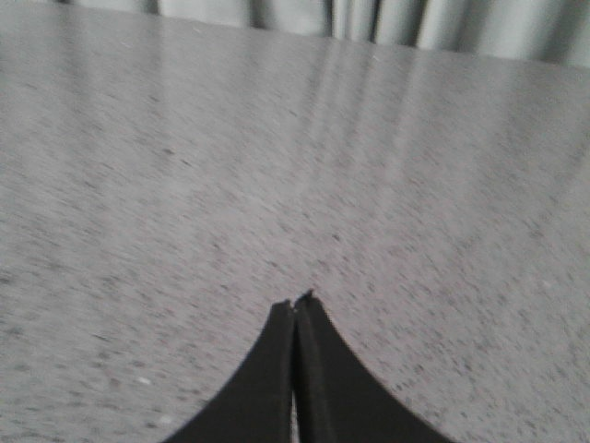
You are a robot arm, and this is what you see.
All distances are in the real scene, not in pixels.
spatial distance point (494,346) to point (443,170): 16.0 cm
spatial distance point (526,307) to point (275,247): 13.5 cm
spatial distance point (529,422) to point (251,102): 32.7 cm
